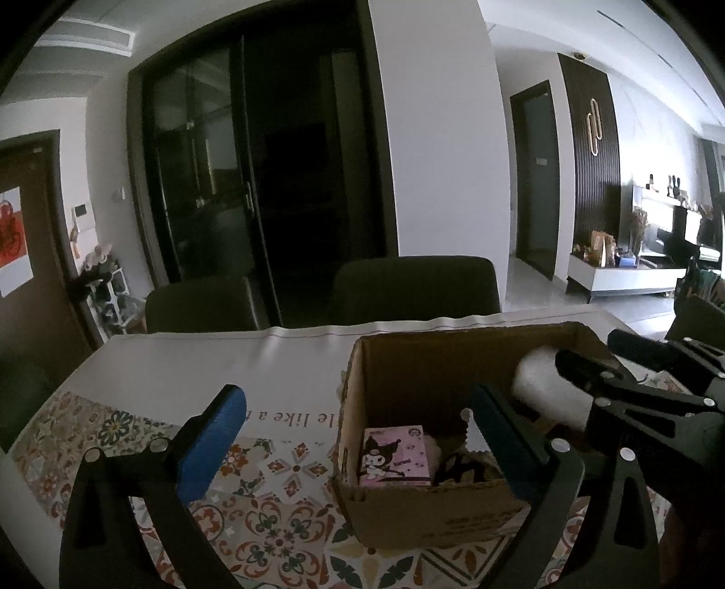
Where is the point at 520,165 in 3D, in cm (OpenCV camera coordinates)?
(197.0, -174.9, 266.0)

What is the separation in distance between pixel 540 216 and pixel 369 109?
97.37 inches

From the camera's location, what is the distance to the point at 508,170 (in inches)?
43.74

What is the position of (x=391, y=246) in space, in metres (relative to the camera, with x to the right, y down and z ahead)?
(0.156, -0.298, 1.321)

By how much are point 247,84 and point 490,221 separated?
1507 mm

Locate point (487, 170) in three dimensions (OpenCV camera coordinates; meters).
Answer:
(0.619, -0.664, 1.125)

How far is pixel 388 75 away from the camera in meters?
0.942

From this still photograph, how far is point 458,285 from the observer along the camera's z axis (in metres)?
0.568

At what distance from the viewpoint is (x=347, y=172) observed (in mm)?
1315

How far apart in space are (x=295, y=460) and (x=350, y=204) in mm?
1311

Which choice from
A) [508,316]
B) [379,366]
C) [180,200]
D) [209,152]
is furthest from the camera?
[180,200]

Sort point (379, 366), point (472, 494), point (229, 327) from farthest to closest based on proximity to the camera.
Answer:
point (229, 327) > point (379, 366) > point (472, 494)

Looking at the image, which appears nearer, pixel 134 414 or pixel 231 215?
pixel 134 414

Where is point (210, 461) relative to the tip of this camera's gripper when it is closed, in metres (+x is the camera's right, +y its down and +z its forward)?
(-0.051, 0.017, -0.056)

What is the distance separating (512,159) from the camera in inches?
107.65

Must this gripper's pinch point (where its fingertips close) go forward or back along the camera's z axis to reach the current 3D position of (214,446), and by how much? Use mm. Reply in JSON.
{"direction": "back", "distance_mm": 51}

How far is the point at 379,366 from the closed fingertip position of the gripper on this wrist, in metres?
0.128

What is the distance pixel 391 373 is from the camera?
0.258 meters

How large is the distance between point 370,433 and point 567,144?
9.163 feet

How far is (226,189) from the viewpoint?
132.9 cm

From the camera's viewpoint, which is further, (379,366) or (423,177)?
(423,177)

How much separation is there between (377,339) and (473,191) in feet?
4.015

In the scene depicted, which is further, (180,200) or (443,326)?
(180,200)

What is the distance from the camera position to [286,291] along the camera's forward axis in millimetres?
1607

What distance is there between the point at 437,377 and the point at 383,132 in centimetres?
118.9

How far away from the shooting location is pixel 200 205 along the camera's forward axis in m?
1.372

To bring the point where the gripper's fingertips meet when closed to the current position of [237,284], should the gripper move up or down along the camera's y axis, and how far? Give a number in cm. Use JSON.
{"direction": "up", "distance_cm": 9.3}
